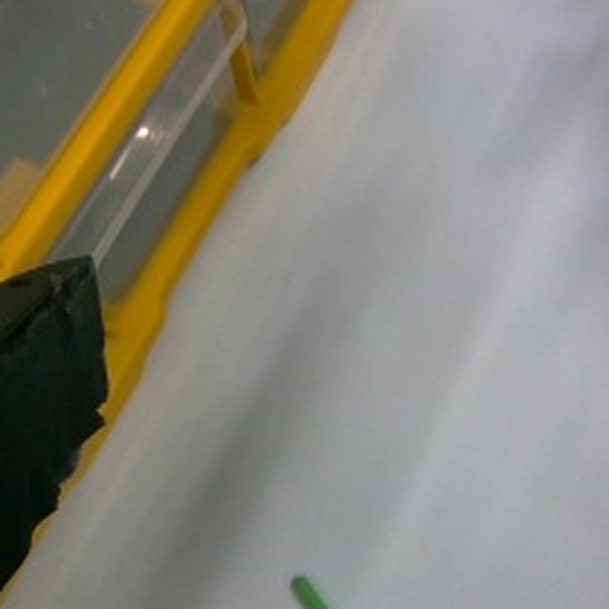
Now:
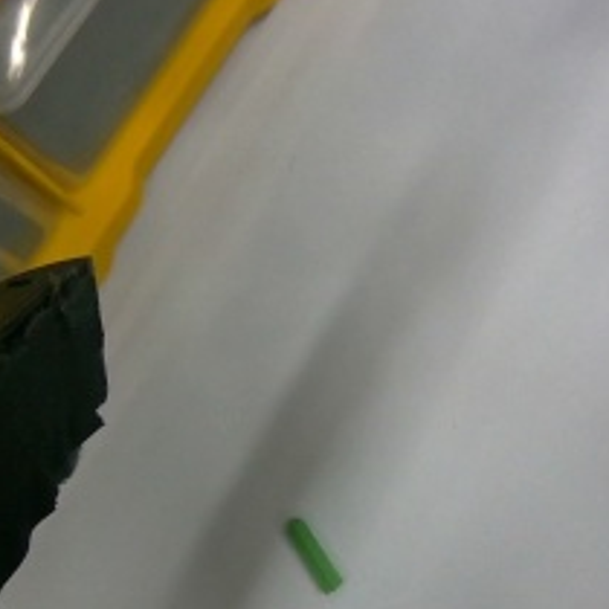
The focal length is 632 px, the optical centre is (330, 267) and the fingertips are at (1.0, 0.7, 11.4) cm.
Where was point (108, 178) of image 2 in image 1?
[140, 305]
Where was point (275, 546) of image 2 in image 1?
[282, 602]
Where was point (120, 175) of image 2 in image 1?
[149, 302]
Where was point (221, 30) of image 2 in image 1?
[225, 178]
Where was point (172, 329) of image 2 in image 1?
[195, 418]
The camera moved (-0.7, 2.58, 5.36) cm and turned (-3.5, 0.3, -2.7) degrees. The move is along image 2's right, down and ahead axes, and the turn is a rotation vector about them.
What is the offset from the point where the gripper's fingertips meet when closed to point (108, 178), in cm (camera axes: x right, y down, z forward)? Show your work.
Same point in image 1: (140, 305)
Lens distortion: small
Corrected for the turn = (140, 305) rotated by (3.5, -0.3, 2.7) degrees = (136, 257)
Shift in y = 257 − 178 = 79 px
Pixels from centre = 257 − 267 = -10 px
Depth = (focal length × move down − pixels from centre × move ahead) / shift = (632 × 2.58 − (-10) × 5.36) / 79 = (1630.56 − (-53.6)) / 79 = 1684.16 / 79 = 21.3 cm
Right of the camera = (x − centre x) × depth / focal length = (108 − 330) × 21.3 / 632 = -7.5 cm
Down from the camera = (y − centre y) × depth / focal length = (178 − 267) × 21.3 / 632 = -3.0 cm
From the fingertips = (right, down, depth) − fingertips = (-7.5, -3.0, 21.3) − (1.0, 0.7, 11.4) = (-8.5, -3.7, 9.9) cm
Between the fingers? no
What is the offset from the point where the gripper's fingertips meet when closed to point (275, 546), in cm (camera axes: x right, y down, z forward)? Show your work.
Same point in image 1: (282, 602)
Lens distortion: small
Corrected for the turn = (282, 602) rotated by (3.5, -0.3, 2.7) degrees = (266, 552)
Shift in x = 266 − 275 = -9 px, too small to triangulate
Depth by eye ≈ 20.7 cm
Right of the camera = (x − centre x) × depth / focal length = (275 − 330) × 20.7 / 632 = -1.8 cm
Down from the camera = (y − centre y) × depth / focal length = (546 − 267) × 20.7 / 632 = 9.1 cm
From the fingertips = (right, down, depth) − fingertips = (-1.8, 9.1, 20.7) − (1.0, 0.7, 11.4) = (-2.8, 8.4, 9.3) cm
Between the fingers? no
